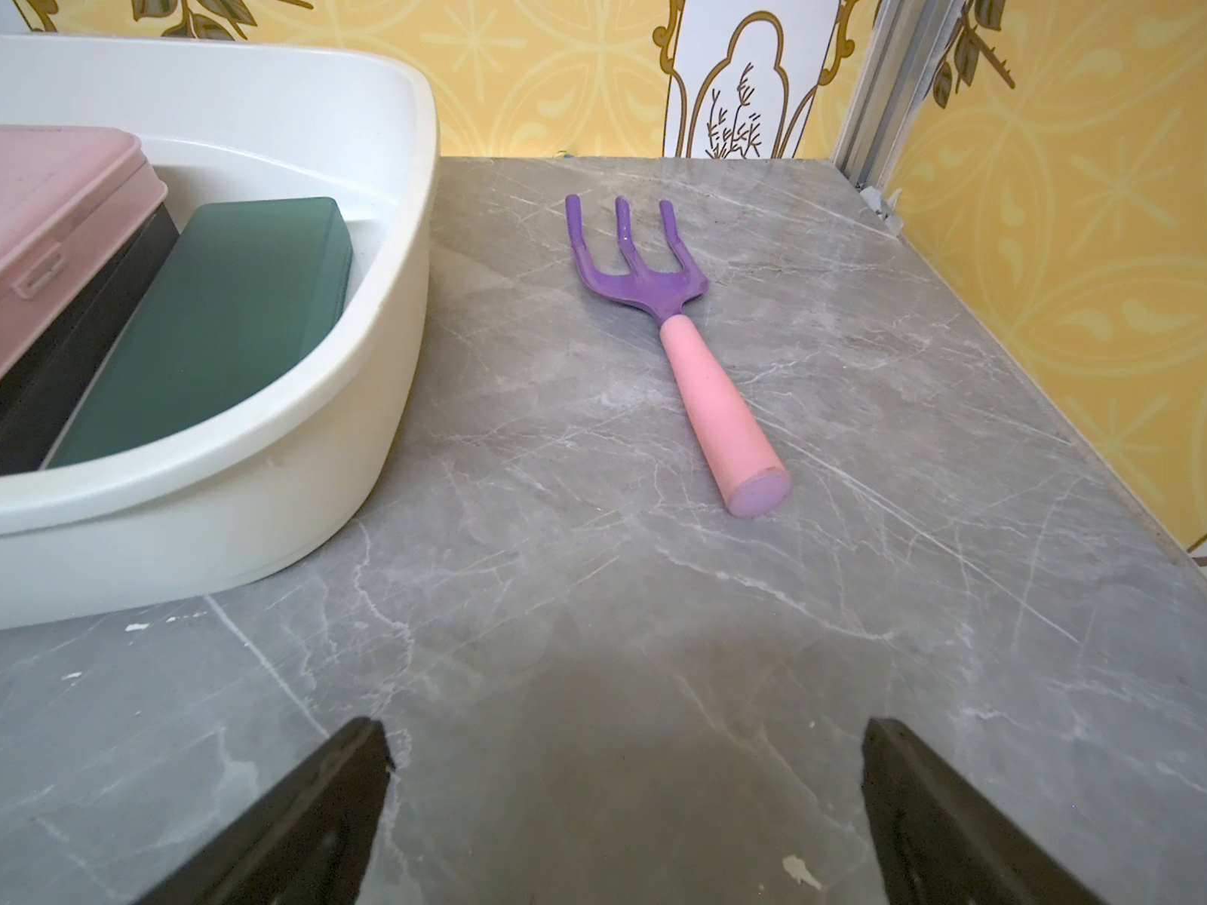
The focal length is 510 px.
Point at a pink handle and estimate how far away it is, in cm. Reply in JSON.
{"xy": [748, 473], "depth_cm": 19.1}
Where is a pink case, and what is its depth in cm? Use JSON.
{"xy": [9, 209], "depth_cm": 19.7}
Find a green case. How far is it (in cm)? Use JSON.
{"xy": [241, 303], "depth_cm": 21.9}
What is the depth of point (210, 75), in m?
0.27
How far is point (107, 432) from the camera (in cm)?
17.0
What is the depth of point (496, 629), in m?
0.17
